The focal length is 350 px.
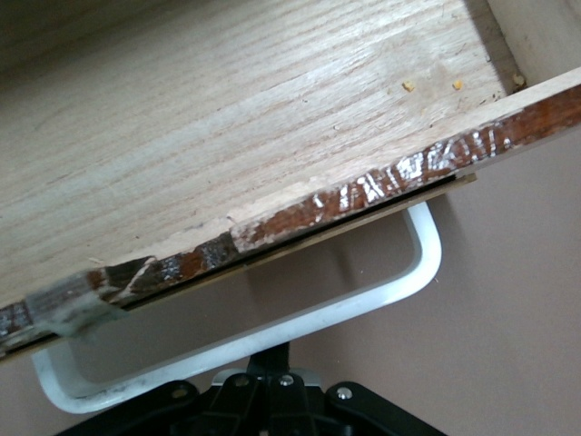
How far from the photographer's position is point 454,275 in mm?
270

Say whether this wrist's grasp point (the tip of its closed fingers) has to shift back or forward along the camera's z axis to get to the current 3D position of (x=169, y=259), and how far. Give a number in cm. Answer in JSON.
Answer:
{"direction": "back", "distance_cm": 5.6}

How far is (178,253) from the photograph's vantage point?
0.356 ft

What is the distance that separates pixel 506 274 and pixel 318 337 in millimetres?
151

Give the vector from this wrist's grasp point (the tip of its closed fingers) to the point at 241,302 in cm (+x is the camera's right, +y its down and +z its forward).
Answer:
(-3.3, 0.4, 12.5)

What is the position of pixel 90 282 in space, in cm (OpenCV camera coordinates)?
(-6.3, 1.9, 10.8)

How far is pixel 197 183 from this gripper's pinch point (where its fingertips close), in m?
0.093

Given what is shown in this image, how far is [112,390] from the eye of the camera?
0.153 m

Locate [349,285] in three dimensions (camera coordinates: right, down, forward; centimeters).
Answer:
(4.5, 5.0, 27.8)

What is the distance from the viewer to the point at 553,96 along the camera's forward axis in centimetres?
10.1

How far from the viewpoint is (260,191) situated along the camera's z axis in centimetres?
17.8

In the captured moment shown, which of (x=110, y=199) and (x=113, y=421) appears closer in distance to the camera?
(x=113, y=421)

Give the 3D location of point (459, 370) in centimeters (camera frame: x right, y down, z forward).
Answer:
(12.5, 11.1, 26.2)

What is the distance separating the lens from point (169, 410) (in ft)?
0.336

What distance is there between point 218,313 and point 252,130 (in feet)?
0.556

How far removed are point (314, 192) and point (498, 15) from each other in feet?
0.472

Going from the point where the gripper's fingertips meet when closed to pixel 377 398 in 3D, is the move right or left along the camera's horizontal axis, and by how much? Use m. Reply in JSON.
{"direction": "right", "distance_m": 0.036}

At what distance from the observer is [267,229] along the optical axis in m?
0.107

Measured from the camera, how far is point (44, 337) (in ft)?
0.395

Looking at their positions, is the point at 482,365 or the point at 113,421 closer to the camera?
the point at 113,421

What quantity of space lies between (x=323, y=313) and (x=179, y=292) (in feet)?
0.201

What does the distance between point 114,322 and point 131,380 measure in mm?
174

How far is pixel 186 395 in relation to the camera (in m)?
0.109

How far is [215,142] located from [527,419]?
0.289 m

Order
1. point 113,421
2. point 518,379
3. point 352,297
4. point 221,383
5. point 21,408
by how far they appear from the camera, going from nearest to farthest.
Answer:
point 113,421 < point 221,383 < point 352,297 < point 518,379 < point 21,408

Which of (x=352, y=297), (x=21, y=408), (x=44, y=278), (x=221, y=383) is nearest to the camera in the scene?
(x=221, y=383)

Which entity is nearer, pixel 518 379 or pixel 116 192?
pixel 116 192
